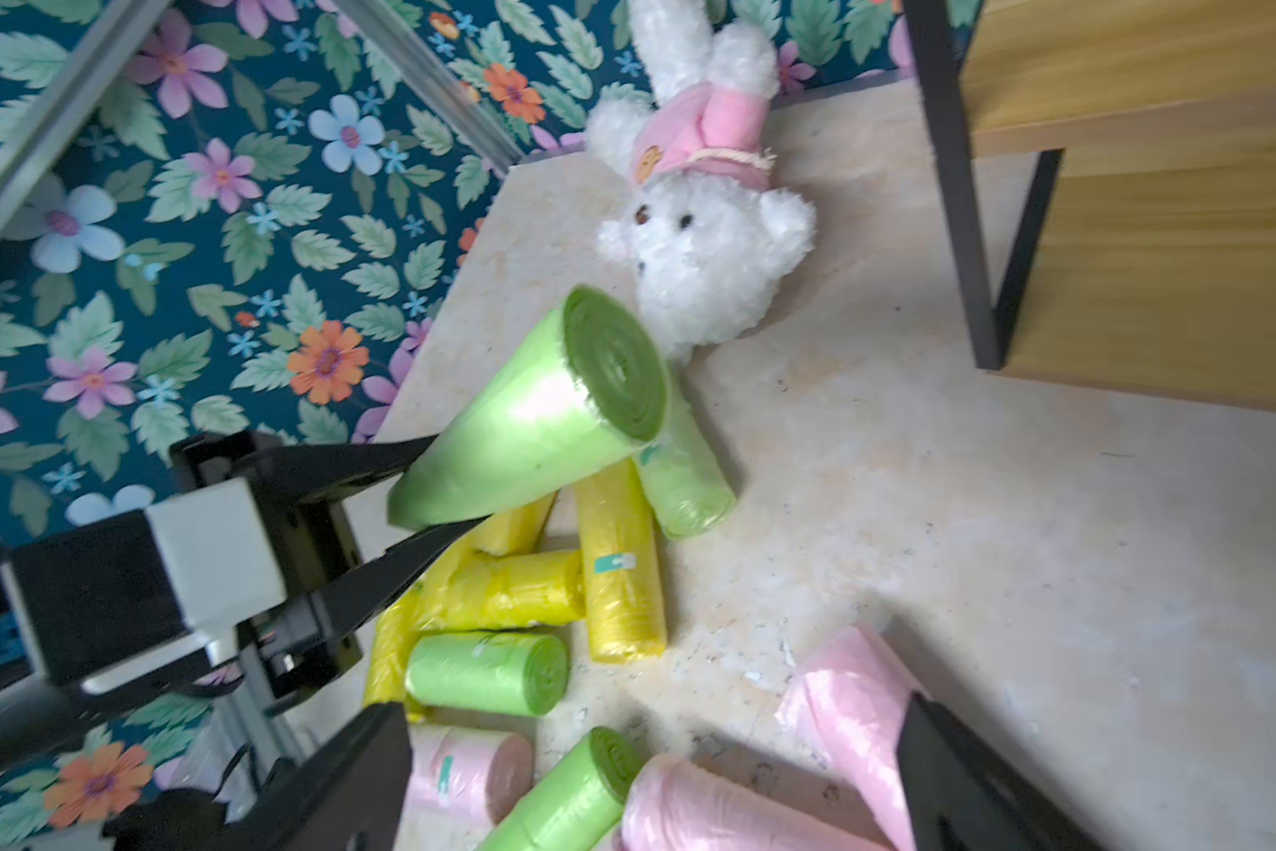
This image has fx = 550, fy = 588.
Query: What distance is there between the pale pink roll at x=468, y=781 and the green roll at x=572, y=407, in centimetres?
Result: 31.7cm.
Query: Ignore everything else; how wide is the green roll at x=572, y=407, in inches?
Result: 1.6in.
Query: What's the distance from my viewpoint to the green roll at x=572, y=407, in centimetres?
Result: 15.1cm.
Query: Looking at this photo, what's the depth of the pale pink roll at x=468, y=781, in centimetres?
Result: 35.7cm.
